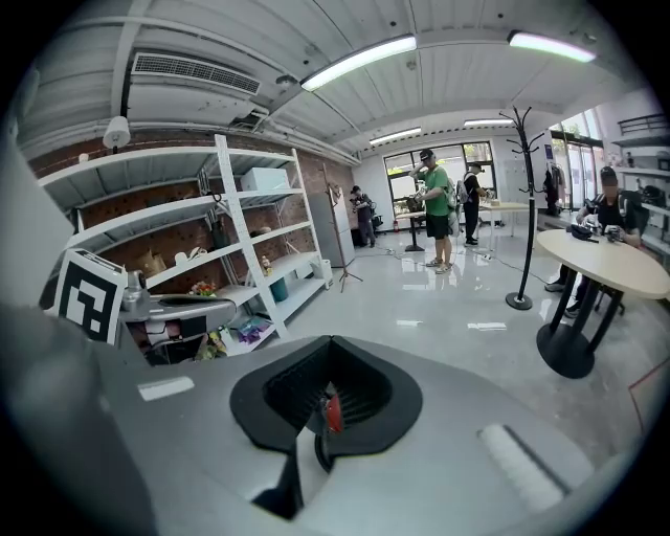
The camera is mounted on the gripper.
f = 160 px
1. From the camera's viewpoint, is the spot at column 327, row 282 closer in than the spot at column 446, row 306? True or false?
false
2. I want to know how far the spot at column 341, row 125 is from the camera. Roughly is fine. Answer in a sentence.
Its depth is about 2.7 m.
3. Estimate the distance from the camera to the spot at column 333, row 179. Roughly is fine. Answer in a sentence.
Its depth is about 3.8 m.
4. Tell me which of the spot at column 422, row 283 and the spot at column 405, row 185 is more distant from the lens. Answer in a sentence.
I think the spot at column 405, row 185.
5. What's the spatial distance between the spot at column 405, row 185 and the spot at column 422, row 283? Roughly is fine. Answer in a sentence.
They're about 4.1 m apart.
